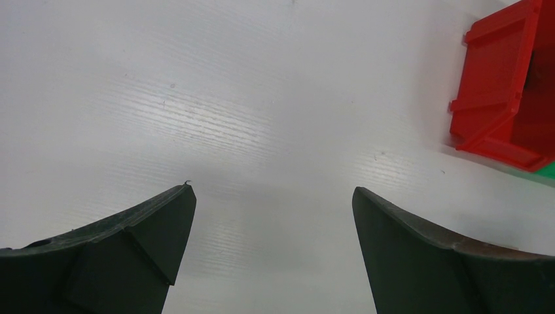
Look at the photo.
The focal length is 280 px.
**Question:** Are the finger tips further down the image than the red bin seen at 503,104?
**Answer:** Yes.

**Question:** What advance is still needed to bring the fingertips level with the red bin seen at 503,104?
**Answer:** The along-axis distance from the fingertips to the red bin seen at 503,104 works out to 137 mm.

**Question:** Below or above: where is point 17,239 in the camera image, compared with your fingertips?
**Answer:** Point 17,239 appears below the fingertips in the camera image.

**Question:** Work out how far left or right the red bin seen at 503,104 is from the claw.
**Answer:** Relative to the jaws, the side-to-side position of the red bin seen at 503,104 is 221 mm right.

